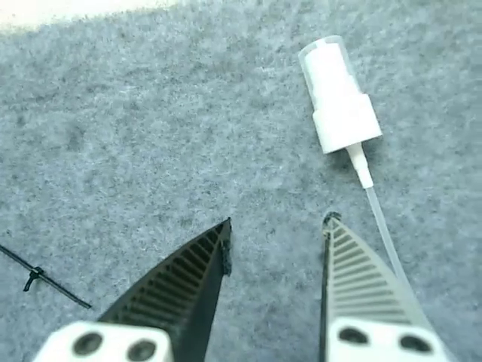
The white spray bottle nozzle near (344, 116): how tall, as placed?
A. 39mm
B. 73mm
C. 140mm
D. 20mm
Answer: D
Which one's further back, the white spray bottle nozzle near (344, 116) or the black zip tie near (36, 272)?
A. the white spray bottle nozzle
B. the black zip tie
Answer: B
